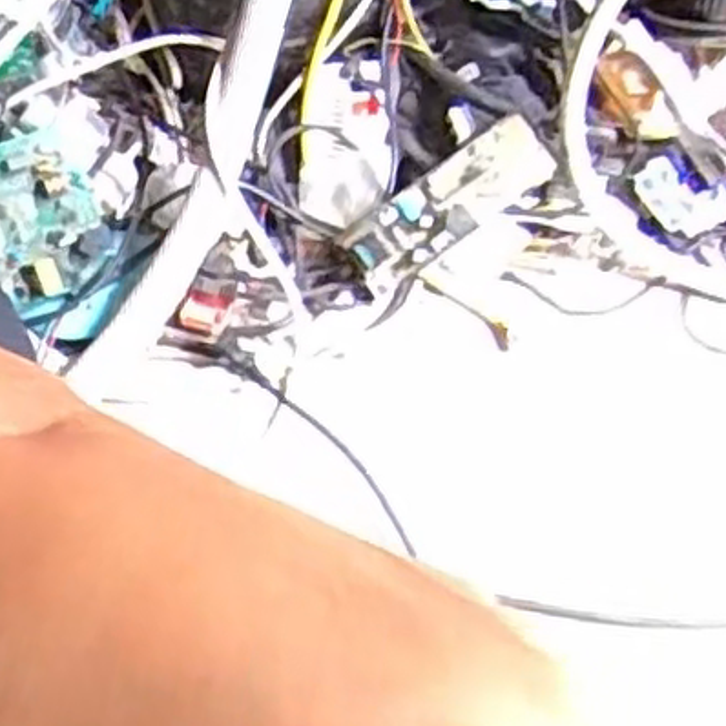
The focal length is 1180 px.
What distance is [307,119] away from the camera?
0.972m

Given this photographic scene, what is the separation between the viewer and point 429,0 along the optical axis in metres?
1.011

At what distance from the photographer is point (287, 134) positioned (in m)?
0.970

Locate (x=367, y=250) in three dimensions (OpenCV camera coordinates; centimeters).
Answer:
(0.2, -8.8, 91.2)

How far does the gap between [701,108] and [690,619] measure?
0.424m

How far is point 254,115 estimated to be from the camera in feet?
3.193

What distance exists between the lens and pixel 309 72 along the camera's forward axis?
954 mm

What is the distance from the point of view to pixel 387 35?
0.980m

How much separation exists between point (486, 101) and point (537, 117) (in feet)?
0.139

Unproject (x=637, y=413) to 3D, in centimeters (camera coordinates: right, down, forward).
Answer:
(21.0, 3.5, 97.2)

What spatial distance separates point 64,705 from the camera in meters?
0.142

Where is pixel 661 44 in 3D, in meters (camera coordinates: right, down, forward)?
(0.245, -0.266, 0.996)

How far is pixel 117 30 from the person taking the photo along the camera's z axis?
979 millimetres

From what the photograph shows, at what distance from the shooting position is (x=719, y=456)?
952 millimetres
